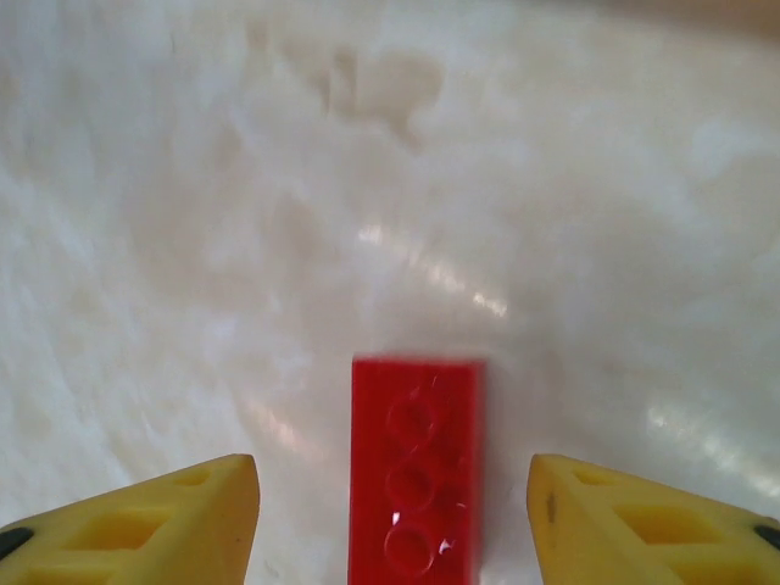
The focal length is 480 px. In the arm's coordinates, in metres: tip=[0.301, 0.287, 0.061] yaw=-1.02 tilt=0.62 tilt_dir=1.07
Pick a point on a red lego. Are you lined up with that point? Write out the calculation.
Red lego: at (416, 499)
Going straight down, the gripper lands at: (427, 449)
Gap right in the picture ≈ -0.003 m
Gap up in the picture ≈ -0.012 m
Picture right, in the arm's axes = (cos(yaw), sin(yaw)) = (cos(-1.02), sin(-1.02)) = (0.523, -0.852)
Picture up, in the arm's axes = (-sin(yaw), cos(yaw)) = (0.852, 0.523)
Move = gap right × picture right + gap up × picture up = -0.003 × (0.523, -0.852) + (-0.012) × (0.852, 0.523) = (-0.012, -0.004) m
Target = tip + move = (0.301, 0.287) + (-0.012, -0.004) = (0.289, 0.283) m
Length of the move = √((-0.012)² + (-0.004)²) = 0.013 m
Lined up (within 0.02 m)? 0.013 < 0.02, so yes
